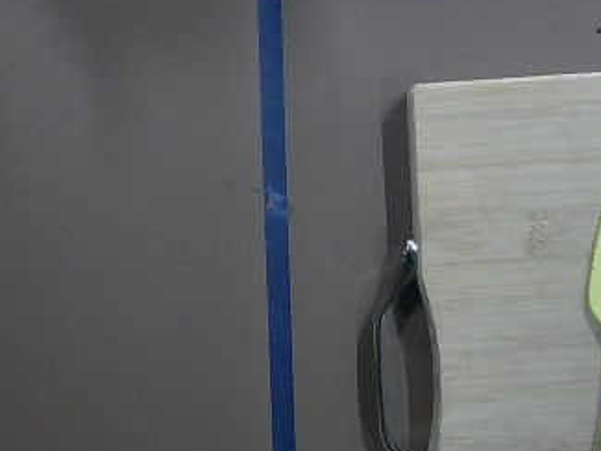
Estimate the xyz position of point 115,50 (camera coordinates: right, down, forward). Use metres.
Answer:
(-0.075, -0.071, 0.356)

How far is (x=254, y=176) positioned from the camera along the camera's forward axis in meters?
0.357

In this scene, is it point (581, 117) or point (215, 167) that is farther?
point (215, 167)

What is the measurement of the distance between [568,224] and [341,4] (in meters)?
0.128

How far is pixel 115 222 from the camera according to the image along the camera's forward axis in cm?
36.0

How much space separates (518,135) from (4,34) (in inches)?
8.35

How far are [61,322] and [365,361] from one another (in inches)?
4.99

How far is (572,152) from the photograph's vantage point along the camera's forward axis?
33.6 centimetres

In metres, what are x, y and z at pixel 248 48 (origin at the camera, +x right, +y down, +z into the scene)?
(-0.021, -0.072, 0.354)

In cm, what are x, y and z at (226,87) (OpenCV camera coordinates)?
(-3.0, -5.7, 35.5)

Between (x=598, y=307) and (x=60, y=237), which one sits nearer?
(x=598, y=307)

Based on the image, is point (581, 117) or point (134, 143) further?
point (134, 143)

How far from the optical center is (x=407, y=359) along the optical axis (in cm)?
35.8

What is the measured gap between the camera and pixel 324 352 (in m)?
0.360

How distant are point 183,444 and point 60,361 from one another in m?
0.062

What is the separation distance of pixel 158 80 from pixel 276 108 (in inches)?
1.95

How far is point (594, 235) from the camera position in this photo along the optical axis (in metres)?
0.337

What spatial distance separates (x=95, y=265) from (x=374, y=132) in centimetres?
12.8

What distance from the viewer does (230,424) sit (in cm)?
36.3

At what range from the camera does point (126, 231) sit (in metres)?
0.360

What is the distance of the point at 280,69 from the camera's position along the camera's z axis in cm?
35.4
